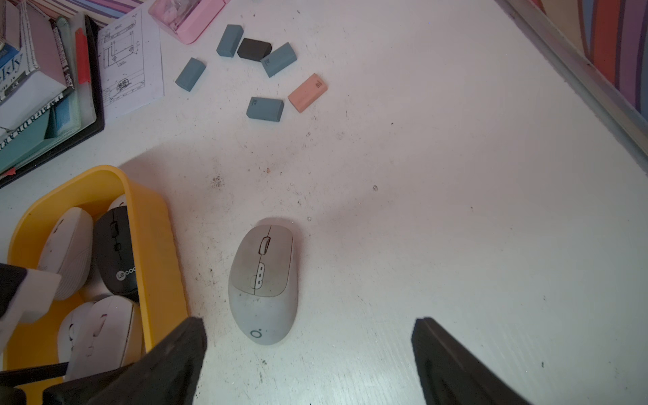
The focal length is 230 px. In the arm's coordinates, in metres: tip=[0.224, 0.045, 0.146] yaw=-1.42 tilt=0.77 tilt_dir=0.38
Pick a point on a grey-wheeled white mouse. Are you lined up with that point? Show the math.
Grey-wheeled white mouse: pixel (262, 289)
Going straight down, the gripper lands at: (346, 297)
Gap right in the image: about -0.074 m
Gap up in the image: about 0.008 m
Image right, in the arm's axes = (cos(yaw), sin(yaw)) = (cos(-1.42), sin(-1.42)) = (0.150, -0.989)
Image up, in the arm's axes = (-sin(yaw), cos(yaw)) = (0.989, 0.150)
Move = gap right * image right + gap up * image up = -0.074 * (0.150, -0.989) + 0.008 * (0.989, 0.150) = (-0.003, 0.074) m
Target = tip + move = (0.224, 0.045) + (-0.003, 0.074) = (0.221, 0.119) m
Distance to move = sqrt((-0.003)^2 + 0.074^2) = 0.074 m
Lined up (within 0.02 m)? 0.074 >= 0.02, so no
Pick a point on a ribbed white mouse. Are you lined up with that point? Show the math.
Ribbed white mouse: pixel (66, 253)
Going straight down, the gripper lands at: (346, 297)
Gap right in the image: about -0.302 m
Gap up in the image: about 0.037 m
Image right, in the arm's axes = (cos(yaw), sin(yaw)) = (cos(-1.42), sin(-1.42)) = (0.150, -0.989)
Image up, in the arm's axes = (-sin(yaw), cos(yaw)) = (0.989, 0.150)
Move = gap right * image right + gap up * image up = -0.302 * (0.150, -0.989) + 0.037 * (0.989, 0.150) = (-0.009, 0.304) m
Target = tip + move = (0.224, 0.045) + (-0.009, 0.304) = (0.215, 0.349) m
Distance to move = sqrt((-0.009)^2 + 0.304^2) = 0.304 m
Lined up (within 0.02 m)? 0.304 >= 0.02, so no
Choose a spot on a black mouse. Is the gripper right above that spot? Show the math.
Black mouse: pixel (111, 232)
Going straight down, the gripper lands at: (346, 297)
Gap right in the image: about -0.246 m
Gap up in the image: about 0.058 m
Image right, in the arm's axes = (cos(yaw), sin(yaw)) = (cos(-1.42), sin(-1.42)) = (0.150, -0.989)
Image up, in the arm's axes = (-sin(yaw), cos(yaw)) = (0.989, 0.150)
Move = gap right * image right + gap up * image up = -0.246 * (0.150, -0.989) + 0.058 * (0.989, 0.150) = (0.020, 0.252) m
Target = tip + move = (0.224, 0.045) + (0.020, 0.252) = (0.244, 0.297) m
Distance to move = sqrt(0.020^2 + 0.252^2) = 0.253 m
Lined up (within 0.02 m)? 0.253 >= 0.02, so no
